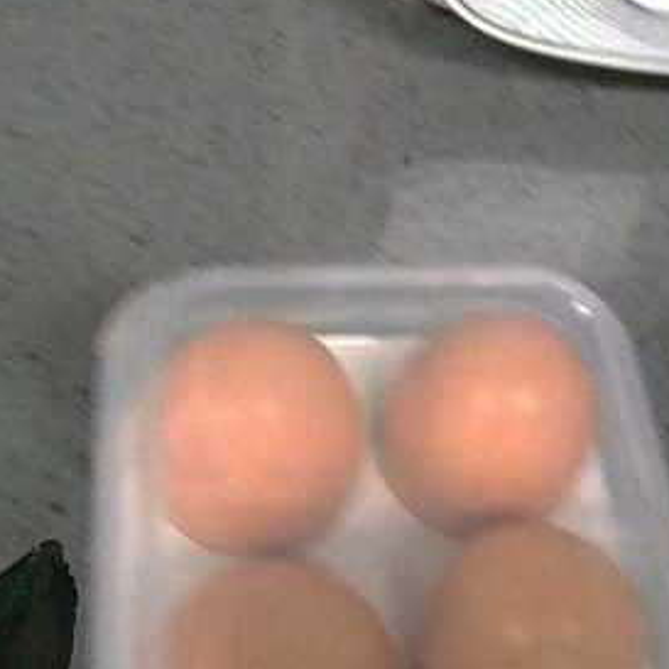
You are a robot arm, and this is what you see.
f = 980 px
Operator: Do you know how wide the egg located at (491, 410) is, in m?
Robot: 0.040 meters
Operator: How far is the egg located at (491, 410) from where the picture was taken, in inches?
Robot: 6.8 inches
